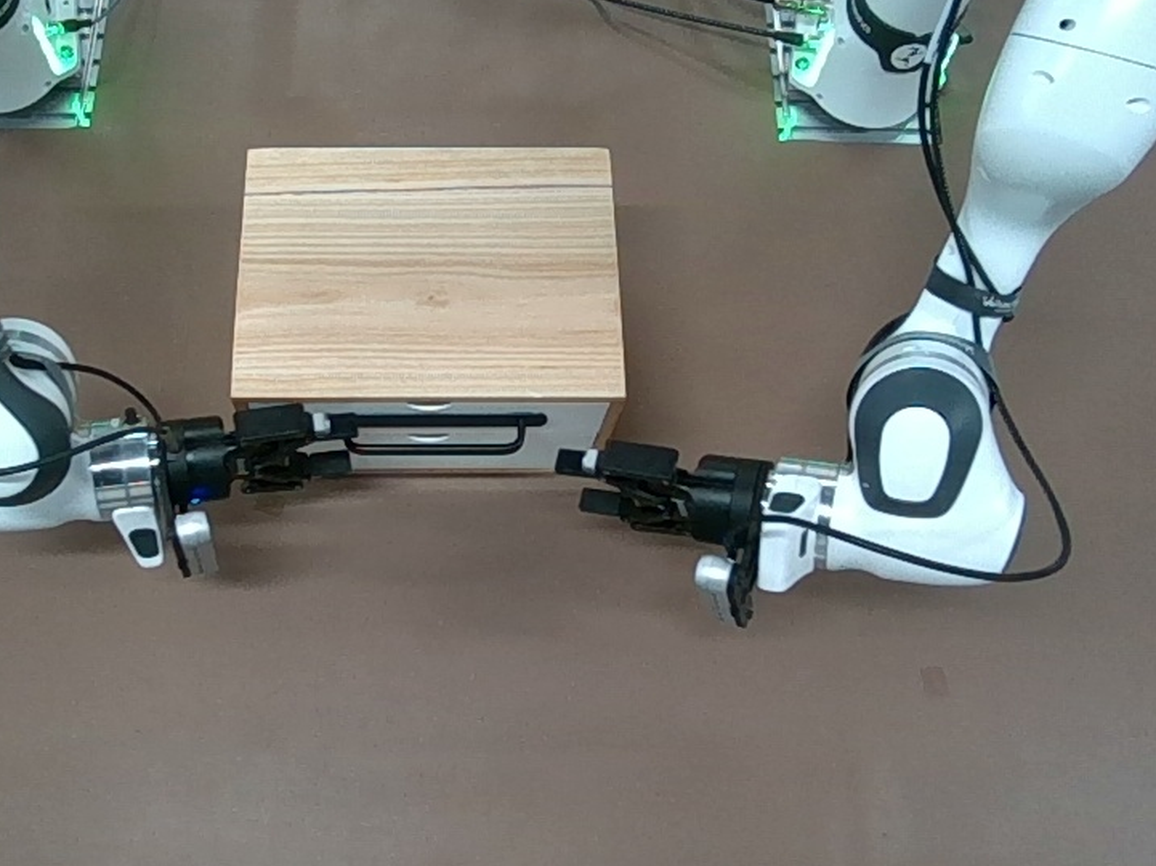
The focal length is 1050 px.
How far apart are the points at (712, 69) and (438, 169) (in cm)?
49.9
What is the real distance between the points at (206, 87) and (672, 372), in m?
0.67
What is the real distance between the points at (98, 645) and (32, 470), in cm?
35.7
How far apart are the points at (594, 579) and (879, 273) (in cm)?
49.5
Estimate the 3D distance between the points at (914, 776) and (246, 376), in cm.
74.5
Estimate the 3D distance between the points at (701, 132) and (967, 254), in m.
0.54
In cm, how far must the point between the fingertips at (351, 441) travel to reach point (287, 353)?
9.8
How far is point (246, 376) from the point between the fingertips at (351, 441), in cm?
11.1
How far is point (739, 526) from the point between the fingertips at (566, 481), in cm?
15.9
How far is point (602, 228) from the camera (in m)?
0.97
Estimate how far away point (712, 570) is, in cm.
79.4
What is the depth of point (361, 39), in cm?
129.2
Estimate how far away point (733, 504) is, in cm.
83.3
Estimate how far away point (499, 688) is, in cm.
104.7
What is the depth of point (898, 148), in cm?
124.2
